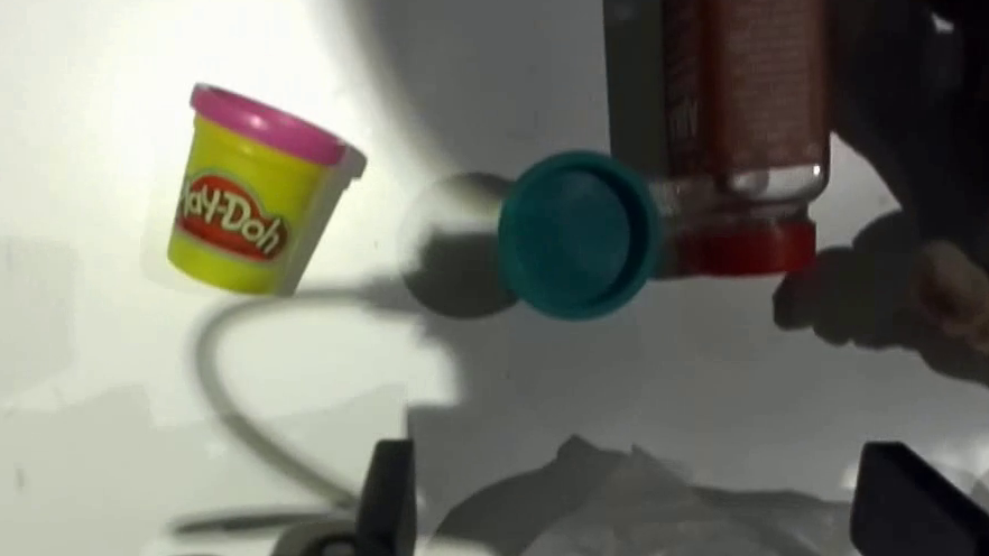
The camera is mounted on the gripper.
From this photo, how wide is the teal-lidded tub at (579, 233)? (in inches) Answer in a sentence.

A gripper closing on the teal-lidded tub at (579, 233) needs an opening of about 1.9 inches.

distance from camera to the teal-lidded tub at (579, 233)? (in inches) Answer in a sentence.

The camera sees the teal-lidded tub at (579, 233) at a depth of 10.0 inches.

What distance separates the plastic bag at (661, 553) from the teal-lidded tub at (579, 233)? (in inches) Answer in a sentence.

The Euclidean distance from the plastic bag to the teal-lidded tub at (579, 233) measures 4.9 inches.

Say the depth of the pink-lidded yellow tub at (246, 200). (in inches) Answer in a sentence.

The distance from the camera to the pink-lidded yellow tub at (246, 200) is 9.9 inches.

